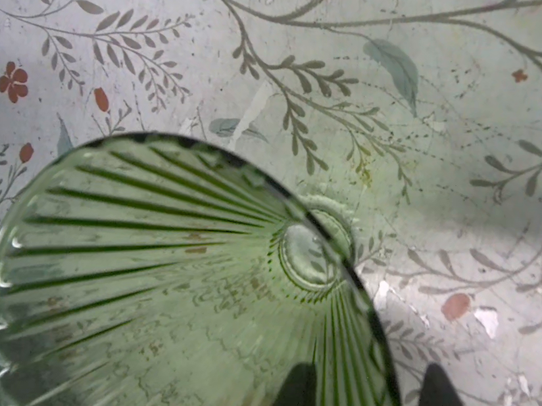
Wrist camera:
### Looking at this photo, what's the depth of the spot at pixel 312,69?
0.151m.

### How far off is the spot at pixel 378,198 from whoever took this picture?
0.150m.

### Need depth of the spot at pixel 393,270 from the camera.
0.154m.

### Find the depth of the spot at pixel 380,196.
0.150m.

